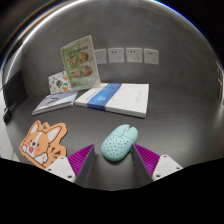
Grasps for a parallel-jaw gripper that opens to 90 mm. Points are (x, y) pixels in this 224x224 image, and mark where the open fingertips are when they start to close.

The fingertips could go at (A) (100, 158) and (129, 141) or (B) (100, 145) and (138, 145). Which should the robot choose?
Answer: B

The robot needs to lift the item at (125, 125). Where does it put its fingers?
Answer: [[106, 136], [134, 156]]

